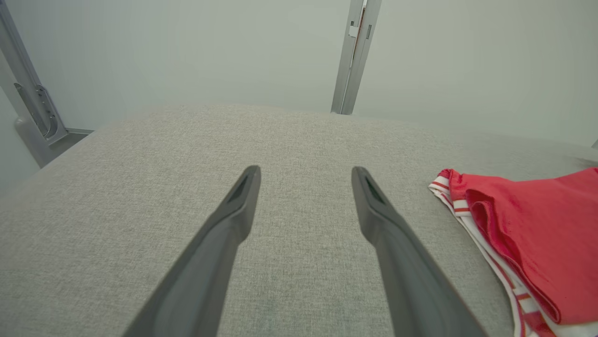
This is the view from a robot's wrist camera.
Q: Where along the depth axis is pixel (324, 136), counting from the camera?
A: 13 inches
Q: Pixel (147, 184) and pixel (137, 301): which is further from the camera?
A: pixel (147, 184)
Q: Could you check which is nearer to the camera, pixel (56, 213) or pixel (102, 33)?
A: pixel (56, 213)
Q: How far does the camera sit from pixel (480, 70)?
A: 26 inches
Q: How far away does pixel (245, 144) sit from the point where this was shot?
A: 12 inches
Q: Roughly how far is pixel (147, 184) from pixel (480, 70) in the actual scene?
A: 34 inches
Q: Say how far pixel (245, 144) is from pixel (102, 33).
A: 28 inches
Q: what's the real distance pixel (324, 136) to pixel (137, 301)
A: 11 inches
